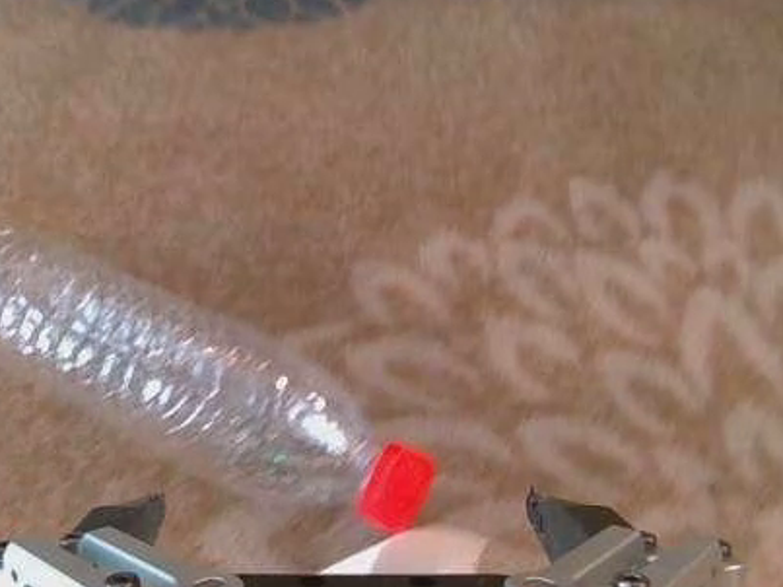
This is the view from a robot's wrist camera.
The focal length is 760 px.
Would you mind estimating how wide the red cap is in cm? Number only.
Answer:
2.5
